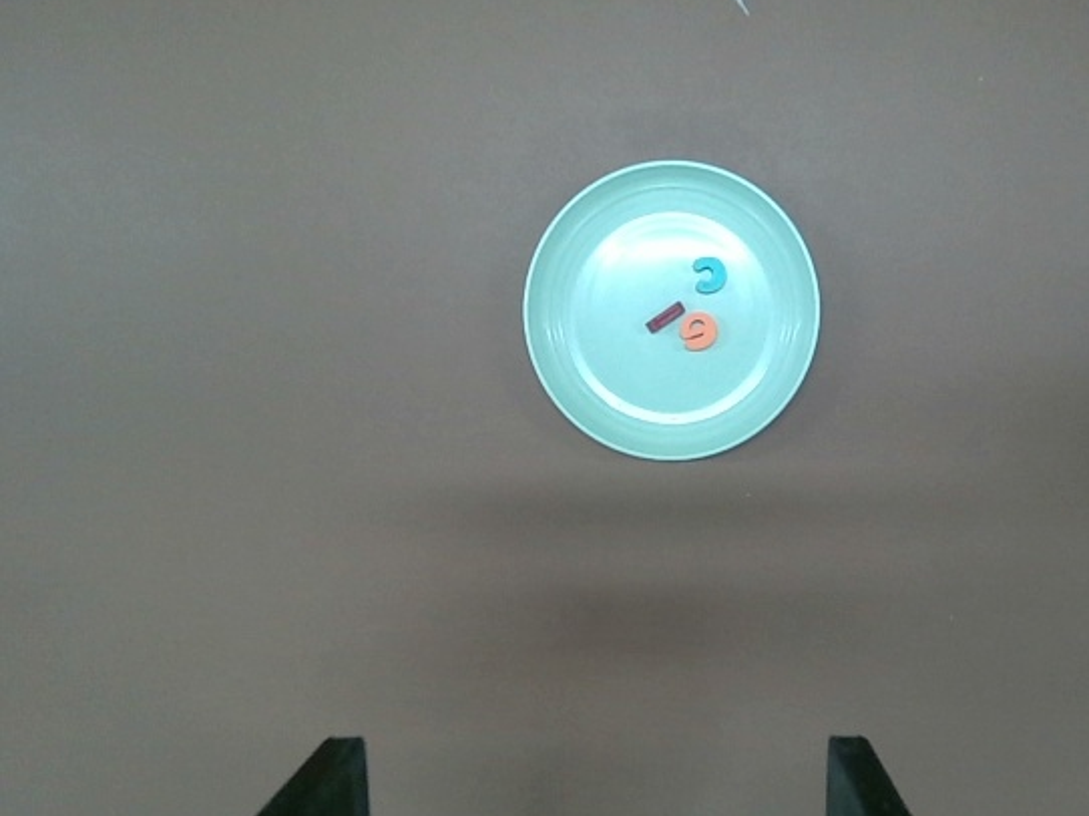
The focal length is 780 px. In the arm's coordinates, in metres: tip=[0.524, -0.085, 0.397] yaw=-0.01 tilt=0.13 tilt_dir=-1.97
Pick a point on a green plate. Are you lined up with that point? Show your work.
Green plate: pixel (654, 398)
Spot straight below the gripper: (661, 433)
Gap right in the picture ≈ -0.005 m
Gap up in the picture ≈ 0.024 m
Picture right, in the arm's axes = (cos(yaw), sin(yaw)) = (cos(-0.01), sin(-0.01)) = (1.000, -0.010)
Picture up, in the arm's axes = (-sin(yaw), cos(yaw)) = (0.010, 1.000)
Move = gap right × picture right + gap up × picture up = -0.005 × (1.000, -0.010) + 0.024 × (0.010, 1.000) = (-0.005, 0.024) m
Target = tip + move = (0.524, -0.085) + (-0.005, 0.024) = (0.519, -0.061) m
Distance to move = √((-0.005)² + 0.024²) = 0.025 m
Lined up (within 0.02 m)? 0.025 ≥ 0.02, so no
